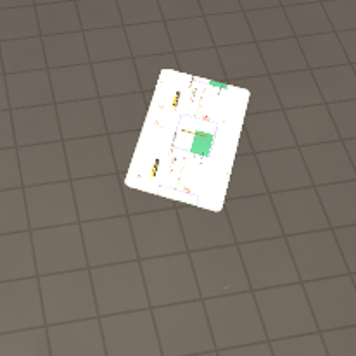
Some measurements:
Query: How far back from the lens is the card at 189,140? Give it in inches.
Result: 13.6 in
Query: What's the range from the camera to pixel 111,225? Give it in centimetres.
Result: 31.1 cm
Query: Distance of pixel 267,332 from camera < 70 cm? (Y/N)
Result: Y
